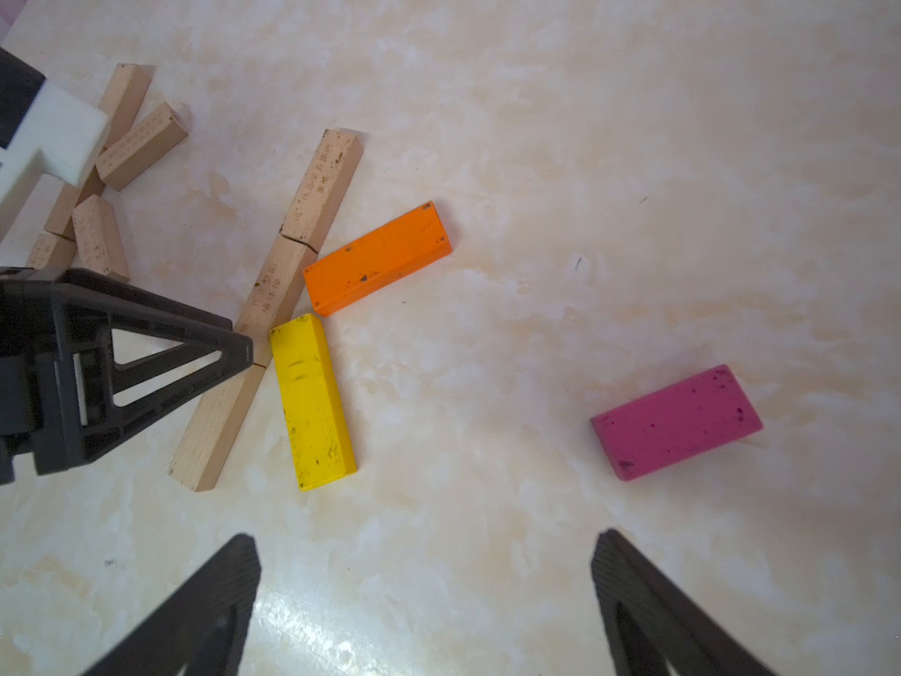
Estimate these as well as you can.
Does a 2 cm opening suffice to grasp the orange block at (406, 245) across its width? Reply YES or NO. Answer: NO.
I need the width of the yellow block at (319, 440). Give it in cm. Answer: 3.3 cm.
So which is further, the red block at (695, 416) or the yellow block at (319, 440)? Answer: The yellow block.
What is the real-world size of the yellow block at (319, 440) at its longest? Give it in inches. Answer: 3.5 in.
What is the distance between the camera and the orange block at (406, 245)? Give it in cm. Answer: 22.2 cm.
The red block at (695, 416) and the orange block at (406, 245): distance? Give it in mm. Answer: 163 mm.
